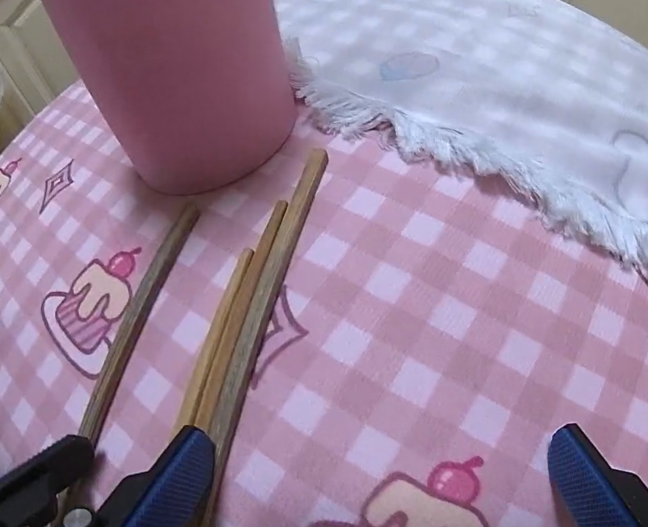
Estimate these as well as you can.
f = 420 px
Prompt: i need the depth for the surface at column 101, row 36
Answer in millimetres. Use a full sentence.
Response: From where the picture was taken, the surface at column 101, row 36 is about 103 millimetres away.

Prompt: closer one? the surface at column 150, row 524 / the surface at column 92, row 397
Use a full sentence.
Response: Weighing the surface at column 150, row 524 against the surface at column 92, row 397 for camera distance, the nearer is the surface at column 150, row 524.

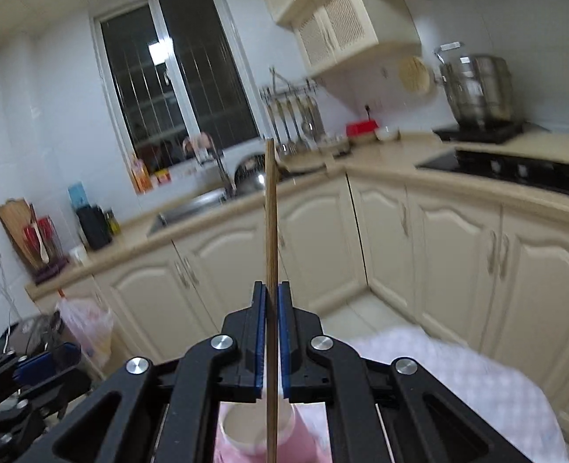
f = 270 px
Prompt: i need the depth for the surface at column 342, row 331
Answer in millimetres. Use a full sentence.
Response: From where the picture was taken, the surface at column 342, row 331 is about 1357 millimetres away.

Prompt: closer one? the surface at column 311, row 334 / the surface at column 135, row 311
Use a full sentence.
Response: Weighing the surface at column 311, row 334 against the surface at column 135, row 311 for camera distance, the nearer is the surface at column 311, row 334.

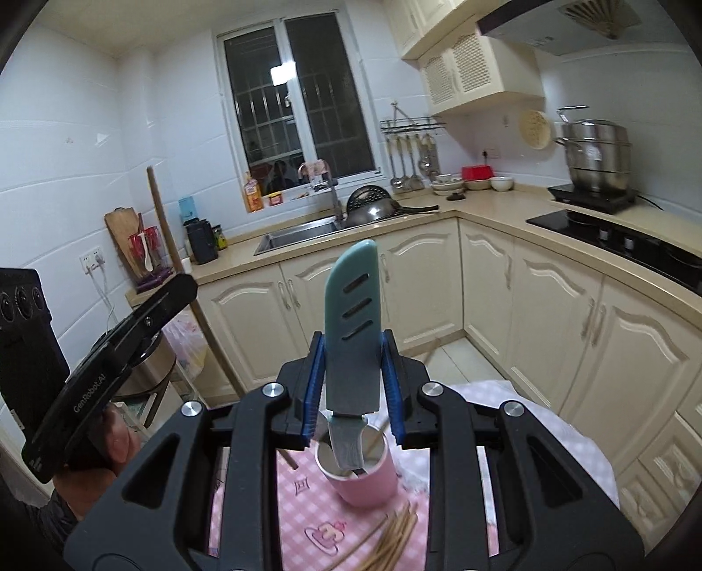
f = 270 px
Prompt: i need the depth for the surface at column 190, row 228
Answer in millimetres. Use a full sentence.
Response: From where the picture was taken, the surface at column 190, row 228 is about 1247 millimetres away.

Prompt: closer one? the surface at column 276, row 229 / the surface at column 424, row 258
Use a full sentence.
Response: Weighing the surface at column 276, row 229 against the surface at column 424, row 258 for camera distance, the nearer is the surface at column 424, row 258.

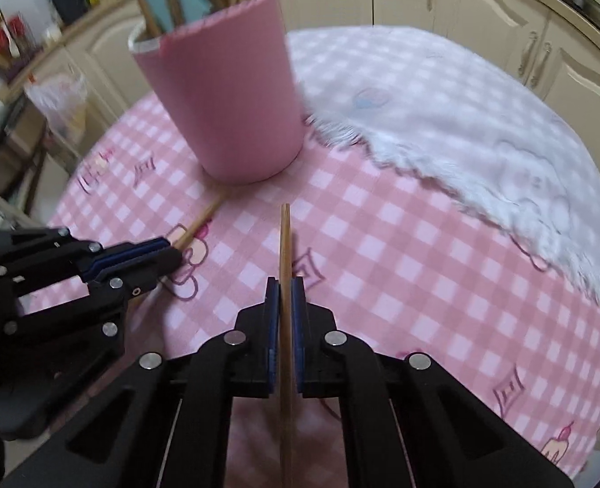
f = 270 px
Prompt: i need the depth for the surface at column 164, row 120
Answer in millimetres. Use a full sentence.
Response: From where the picture was taken, the surface at column 164, row 120 is about 216 millimetres away.

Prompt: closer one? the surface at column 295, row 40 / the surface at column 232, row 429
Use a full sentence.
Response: Weighing the surface at column 295, row 40 against the surface at column 232, row 429 for camera distance, the nearer is the surface at column 232, row 429.

